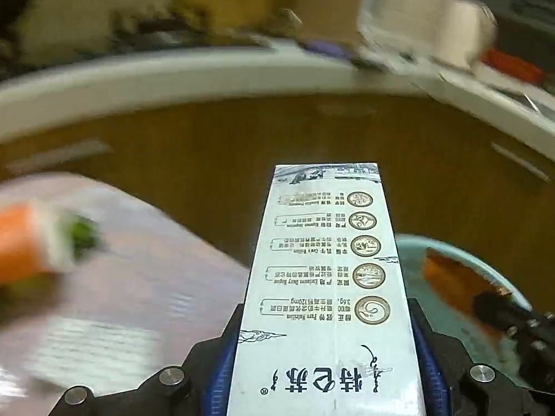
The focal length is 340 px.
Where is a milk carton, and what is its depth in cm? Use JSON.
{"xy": [329, 297], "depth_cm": 10.9}
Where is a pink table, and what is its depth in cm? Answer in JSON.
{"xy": [153, 302], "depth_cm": 21.9}
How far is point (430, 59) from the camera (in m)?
0.969
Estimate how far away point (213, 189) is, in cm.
53.1
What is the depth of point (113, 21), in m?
0.481
